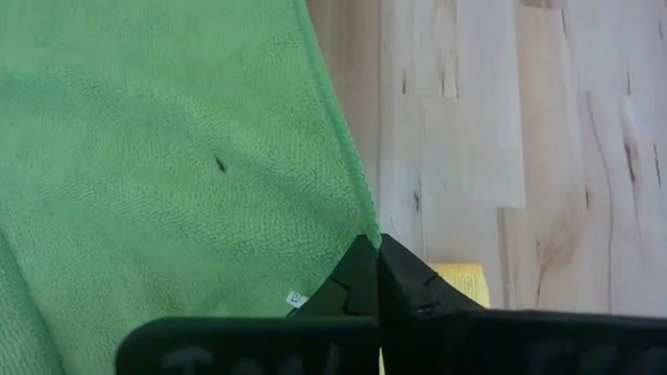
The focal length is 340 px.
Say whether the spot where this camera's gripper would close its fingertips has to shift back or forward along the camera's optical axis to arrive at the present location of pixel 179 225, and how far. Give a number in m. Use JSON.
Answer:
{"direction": "forward", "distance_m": 0.059}

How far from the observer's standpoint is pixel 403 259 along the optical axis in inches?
3.32

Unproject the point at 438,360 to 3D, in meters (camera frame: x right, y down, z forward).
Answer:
(0.015, 0.026, 0.051)

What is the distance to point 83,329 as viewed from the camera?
0.541 ft

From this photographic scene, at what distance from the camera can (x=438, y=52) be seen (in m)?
0.227

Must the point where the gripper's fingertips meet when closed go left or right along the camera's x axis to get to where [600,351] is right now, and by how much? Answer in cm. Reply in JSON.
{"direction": "right", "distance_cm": 1.7}

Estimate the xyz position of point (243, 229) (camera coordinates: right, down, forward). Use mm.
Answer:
(-45, 20, 165)

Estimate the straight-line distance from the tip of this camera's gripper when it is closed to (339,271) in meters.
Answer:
0.033

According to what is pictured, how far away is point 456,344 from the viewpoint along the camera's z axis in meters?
0.044

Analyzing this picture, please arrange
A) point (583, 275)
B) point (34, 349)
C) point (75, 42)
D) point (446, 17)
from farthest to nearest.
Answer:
point (446, 17) > point (583, 275) > point (75, 42) > point (34, 349)

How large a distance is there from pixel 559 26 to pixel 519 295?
0.194m

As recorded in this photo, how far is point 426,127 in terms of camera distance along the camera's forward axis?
21.6cm

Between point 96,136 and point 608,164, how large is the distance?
1.041 ft

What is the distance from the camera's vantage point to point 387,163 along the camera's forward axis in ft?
0.685

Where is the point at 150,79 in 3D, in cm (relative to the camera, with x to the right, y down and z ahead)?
(-10.1, -5.9, 18.2)

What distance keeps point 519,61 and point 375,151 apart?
4.92 inches

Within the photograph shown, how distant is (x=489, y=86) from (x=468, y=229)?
0.099 metres

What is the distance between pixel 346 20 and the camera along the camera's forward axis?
8.78 inches

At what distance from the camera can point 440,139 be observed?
21.6 centimetres

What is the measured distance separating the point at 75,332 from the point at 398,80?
22.8cm

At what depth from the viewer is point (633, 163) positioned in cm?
23.0

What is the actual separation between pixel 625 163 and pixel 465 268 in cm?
14.2

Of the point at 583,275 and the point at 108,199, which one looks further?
the point at 583,275

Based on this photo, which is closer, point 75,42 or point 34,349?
point 34,349

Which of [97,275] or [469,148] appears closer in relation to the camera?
[97,275]

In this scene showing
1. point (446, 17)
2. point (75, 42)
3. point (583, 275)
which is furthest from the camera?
point (446, 17)

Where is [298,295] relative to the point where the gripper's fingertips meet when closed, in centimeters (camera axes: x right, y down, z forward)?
(-2.8, 3.2, 5.1)
